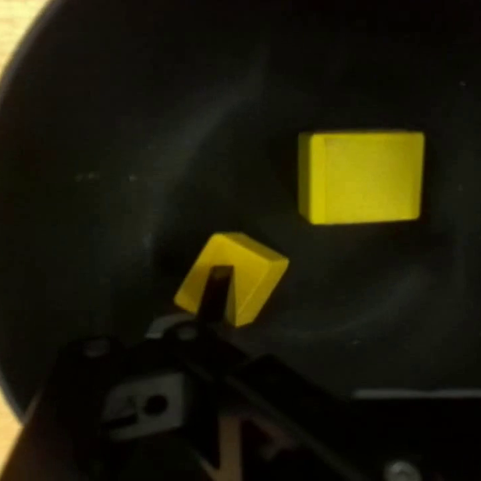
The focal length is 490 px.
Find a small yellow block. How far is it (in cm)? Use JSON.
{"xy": [359, 166], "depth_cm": 14.9}
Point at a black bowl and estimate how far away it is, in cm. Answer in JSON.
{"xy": [161, 94], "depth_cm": 14.2}
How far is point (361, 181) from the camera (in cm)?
15.0
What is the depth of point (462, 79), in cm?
15.4
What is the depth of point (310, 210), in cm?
15.1
